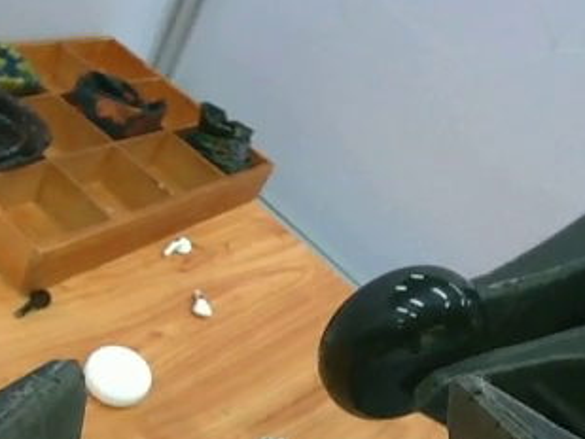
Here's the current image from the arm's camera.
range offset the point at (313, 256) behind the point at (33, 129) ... 8 inches.
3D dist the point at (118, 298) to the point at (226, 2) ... 18 inches.
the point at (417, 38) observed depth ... 32 inches.
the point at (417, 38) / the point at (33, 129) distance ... 16 inches.
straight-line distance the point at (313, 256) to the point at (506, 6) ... 12 inches.
